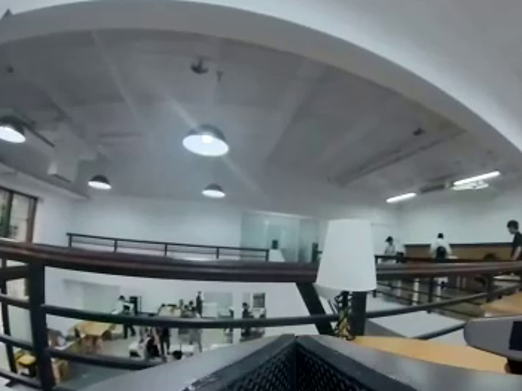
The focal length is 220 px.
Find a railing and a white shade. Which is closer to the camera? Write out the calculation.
Railing: at (299, 274), depth ≈ 85.7 cm
White shade: at (348, 265), depth ≈ 52.6 cm
Compare the depths: 52.6 < 85.7
Closer: white shade
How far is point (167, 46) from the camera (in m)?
2.150
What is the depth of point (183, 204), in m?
5.160
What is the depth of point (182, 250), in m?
5.017
